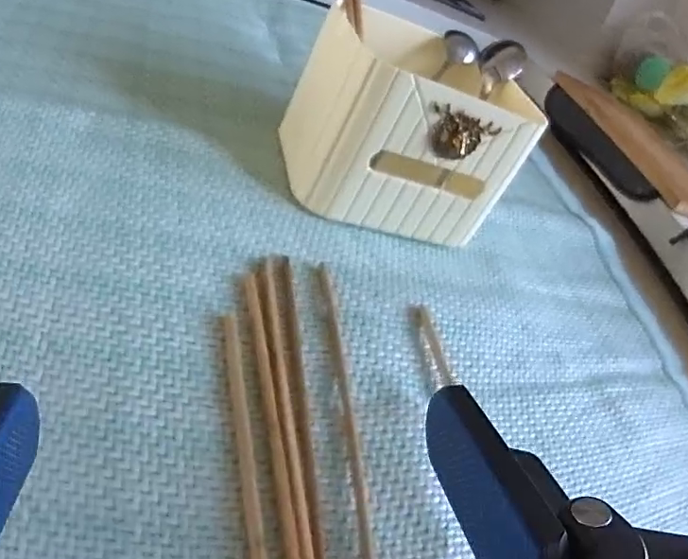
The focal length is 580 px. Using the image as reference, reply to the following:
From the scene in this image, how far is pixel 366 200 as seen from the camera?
0.416 m

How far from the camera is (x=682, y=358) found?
1.785ft

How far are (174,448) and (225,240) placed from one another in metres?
0.151

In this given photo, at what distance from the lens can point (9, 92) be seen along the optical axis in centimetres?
36.4

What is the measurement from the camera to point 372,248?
42.7cm

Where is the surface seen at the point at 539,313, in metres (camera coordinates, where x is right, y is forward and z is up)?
(0.163, 0.466, -0.029)

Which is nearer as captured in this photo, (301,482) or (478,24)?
(301,482)

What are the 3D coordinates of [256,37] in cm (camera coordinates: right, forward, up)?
(-9.3, 62.2, 27.6)

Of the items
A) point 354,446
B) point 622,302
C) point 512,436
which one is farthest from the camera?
point 622,302

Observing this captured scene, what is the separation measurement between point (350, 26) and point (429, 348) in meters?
0.221

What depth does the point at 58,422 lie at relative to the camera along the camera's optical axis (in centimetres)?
22.9

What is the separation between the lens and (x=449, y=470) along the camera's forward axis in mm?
114

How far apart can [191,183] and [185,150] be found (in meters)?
0.035

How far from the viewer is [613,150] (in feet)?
2.384

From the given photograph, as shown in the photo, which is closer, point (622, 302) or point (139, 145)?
point (139, 145)

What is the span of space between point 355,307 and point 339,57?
17.0 centimetres

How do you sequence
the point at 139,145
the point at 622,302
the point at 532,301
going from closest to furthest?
the point at 139,145 → the point at 532,301 → the point at 622,302

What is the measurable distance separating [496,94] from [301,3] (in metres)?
0.415

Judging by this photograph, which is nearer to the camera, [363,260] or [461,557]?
[461,557]

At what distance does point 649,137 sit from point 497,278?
0.542m

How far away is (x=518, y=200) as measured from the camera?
0.598 meters

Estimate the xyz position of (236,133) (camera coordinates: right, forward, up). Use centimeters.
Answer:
(-8.5, 45.5, 11.7)

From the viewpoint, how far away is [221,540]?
0.227 metres
